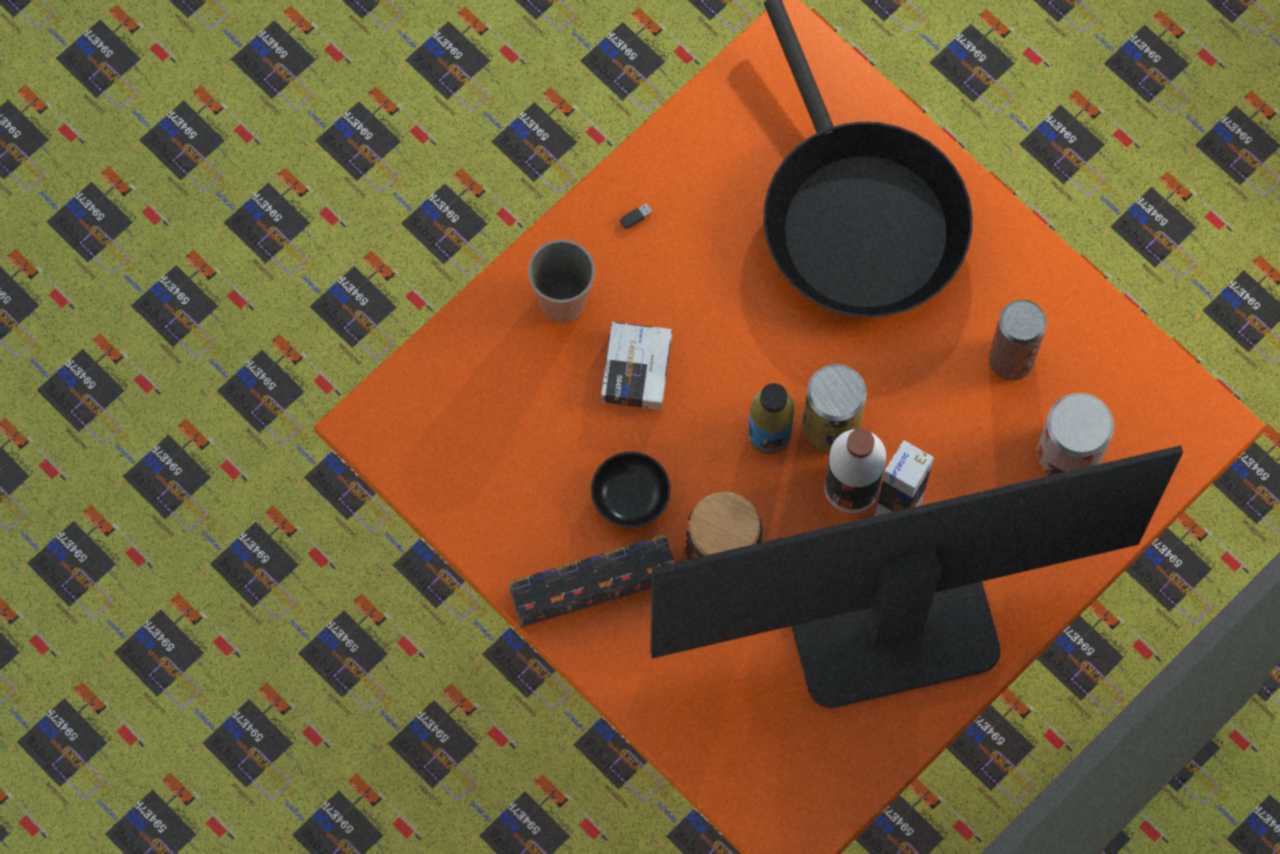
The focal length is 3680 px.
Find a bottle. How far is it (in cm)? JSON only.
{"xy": [855, 470], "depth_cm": 402.6}
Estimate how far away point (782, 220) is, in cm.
424.8
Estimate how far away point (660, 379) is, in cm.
417.0
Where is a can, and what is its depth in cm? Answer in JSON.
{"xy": [1075, 434], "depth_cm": 406.6}
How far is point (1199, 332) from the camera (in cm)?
509.7
